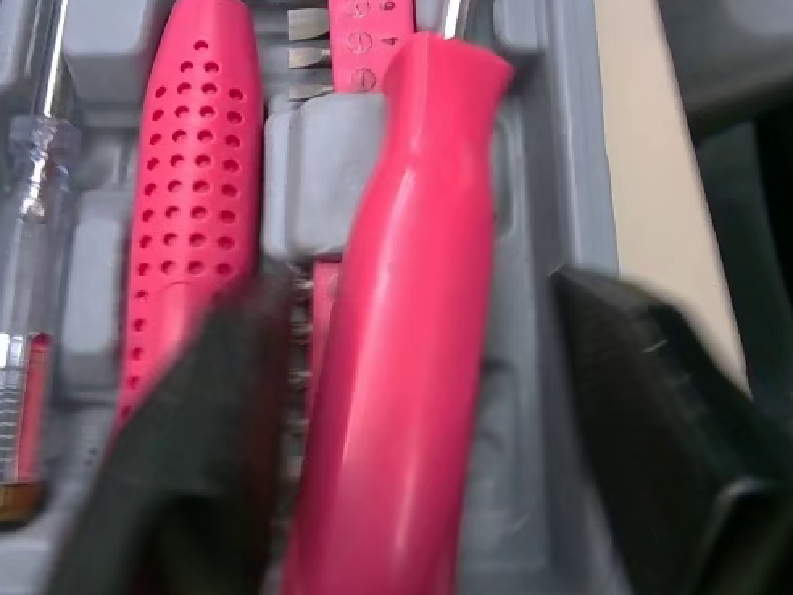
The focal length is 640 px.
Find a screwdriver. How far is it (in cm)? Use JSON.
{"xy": [377, 516], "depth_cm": 7.7}
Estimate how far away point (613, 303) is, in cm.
8.2
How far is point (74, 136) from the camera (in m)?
0.12
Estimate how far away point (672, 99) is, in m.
0.13
